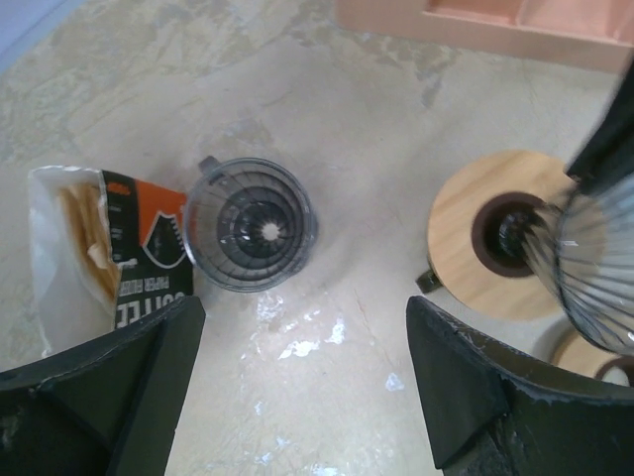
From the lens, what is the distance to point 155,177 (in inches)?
15.76

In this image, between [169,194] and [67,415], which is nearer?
[67,415]

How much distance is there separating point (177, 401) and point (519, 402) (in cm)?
10.2

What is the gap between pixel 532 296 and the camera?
0.864ft

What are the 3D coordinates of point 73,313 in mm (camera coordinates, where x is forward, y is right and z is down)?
(290, -189, 55)

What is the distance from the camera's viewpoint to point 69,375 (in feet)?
0.239

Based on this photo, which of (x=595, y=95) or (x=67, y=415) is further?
(x=595, y=95)

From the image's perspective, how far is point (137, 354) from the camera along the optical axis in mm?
95

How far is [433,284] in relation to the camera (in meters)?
0.297

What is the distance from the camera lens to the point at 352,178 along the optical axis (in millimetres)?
378

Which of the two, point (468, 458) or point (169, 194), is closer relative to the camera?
point (468, 458)

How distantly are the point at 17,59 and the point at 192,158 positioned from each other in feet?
0.784

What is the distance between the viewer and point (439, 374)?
0.352ft

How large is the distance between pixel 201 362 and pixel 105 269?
0.139 m

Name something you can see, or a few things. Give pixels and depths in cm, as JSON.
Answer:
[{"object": "dark plastic dripper", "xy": [250, 224], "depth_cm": 37.0}, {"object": "torn-open coffee filter packet", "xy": [110, 258], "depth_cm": 26.2}]

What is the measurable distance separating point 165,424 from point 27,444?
5.7 centimetres

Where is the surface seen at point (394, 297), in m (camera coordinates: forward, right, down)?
(0.367, 0.069, 0.054)

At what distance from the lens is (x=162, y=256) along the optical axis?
334 mm
